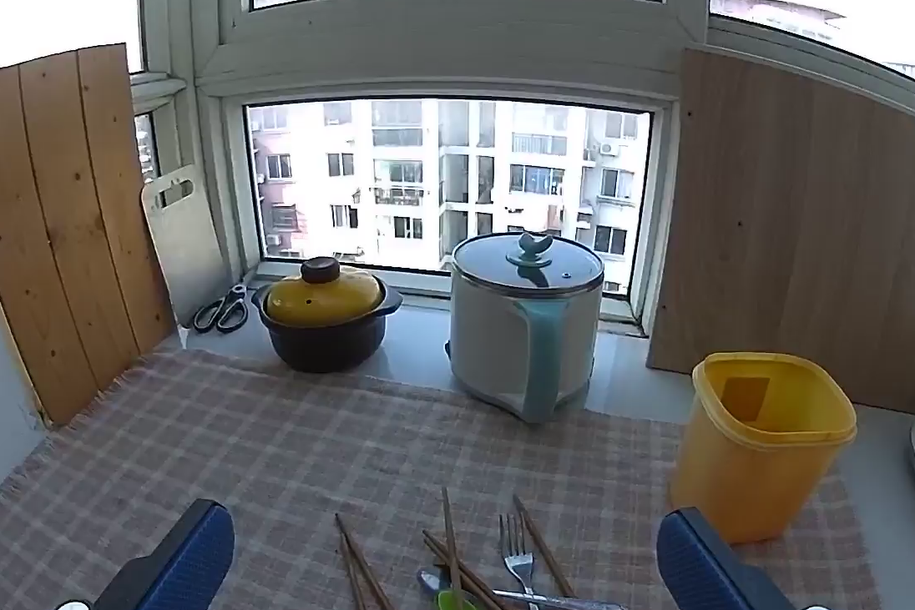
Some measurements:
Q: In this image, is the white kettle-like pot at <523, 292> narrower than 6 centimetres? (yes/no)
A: no
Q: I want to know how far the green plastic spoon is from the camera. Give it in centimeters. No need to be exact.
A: 36
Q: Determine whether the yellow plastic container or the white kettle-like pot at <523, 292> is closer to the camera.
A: yellow plastic container
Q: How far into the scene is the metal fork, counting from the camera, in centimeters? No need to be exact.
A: 40
